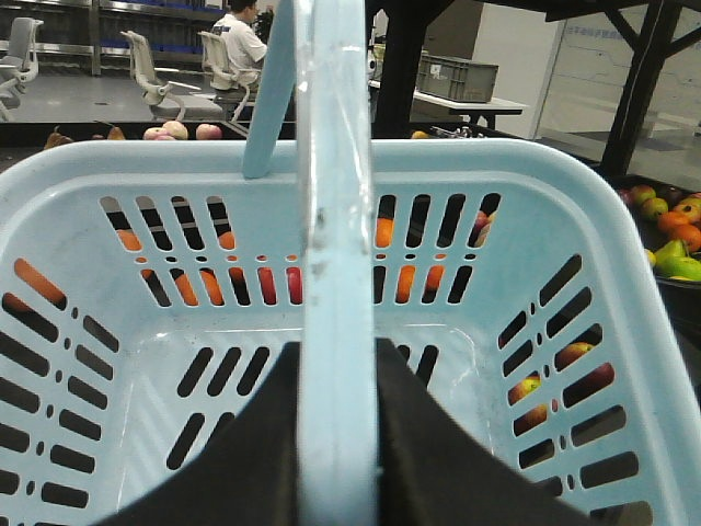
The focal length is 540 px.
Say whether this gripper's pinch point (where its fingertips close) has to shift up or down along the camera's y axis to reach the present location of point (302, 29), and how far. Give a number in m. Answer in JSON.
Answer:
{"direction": "up", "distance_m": 0.077}

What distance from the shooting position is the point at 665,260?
1217 millimetres

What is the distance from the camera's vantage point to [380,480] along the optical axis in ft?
0.274

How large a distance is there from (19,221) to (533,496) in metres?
0.232

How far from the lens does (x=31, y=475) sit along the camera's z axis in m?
0.234

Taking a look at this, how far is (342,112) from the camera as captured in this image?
0.113 m

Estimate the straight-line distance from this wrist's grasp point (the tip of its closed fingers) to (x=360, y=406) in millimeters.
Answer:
36

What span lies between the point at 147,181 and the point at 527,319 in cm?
20.4

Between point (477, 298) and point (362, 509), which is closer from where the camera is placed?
point (362, 509)

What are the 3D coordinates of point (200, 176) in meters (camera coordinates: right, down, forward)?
(-0.061, -0.029, 0.247)

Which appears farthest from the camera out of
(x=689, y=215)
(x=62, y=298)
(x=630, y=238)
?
(x=689, y=215)

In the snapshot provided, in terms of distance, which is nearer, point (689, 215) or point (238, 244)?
point (238, 244)

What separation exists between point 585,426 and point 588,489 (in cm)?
2.6

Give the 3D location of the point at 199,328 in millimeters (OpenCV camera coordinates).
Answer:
(-86, 56, 347)

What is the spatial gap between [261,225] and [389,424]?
8.08 inches

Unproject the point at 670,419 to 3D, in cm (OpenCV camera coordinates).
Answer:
(11.6, 6.2, 18.8)

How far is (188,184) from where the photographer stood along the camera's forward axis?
0.248 meters

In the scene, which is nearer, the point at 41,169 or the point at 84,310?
the point at 41,169

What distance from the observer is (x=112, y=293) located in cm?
30.2

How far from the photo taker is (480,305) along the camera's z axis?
0.325 metres

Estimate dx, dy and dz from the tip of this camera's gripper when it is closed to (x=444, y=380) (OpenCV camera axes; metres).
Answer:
(0.067, 0.057, 0.215)

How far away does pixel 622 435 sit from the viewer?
207 mm

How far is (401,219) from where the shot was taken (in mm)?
280

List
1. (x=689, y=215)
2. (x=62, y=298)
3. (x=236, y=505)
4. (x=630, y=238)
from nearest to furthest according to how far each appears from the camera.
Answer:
(x=236, y=505), (x=630, y=238), (x=62, y=298), (x=689, y=215)

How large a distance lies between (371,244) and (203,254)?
21.0 cm

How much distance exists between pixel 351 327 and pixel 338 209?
24 millimetres

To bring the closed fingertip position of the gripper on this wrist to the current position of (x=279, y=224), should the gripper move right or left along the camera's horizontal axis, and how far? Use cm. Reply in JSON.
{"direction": "left", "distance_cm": 2.9}
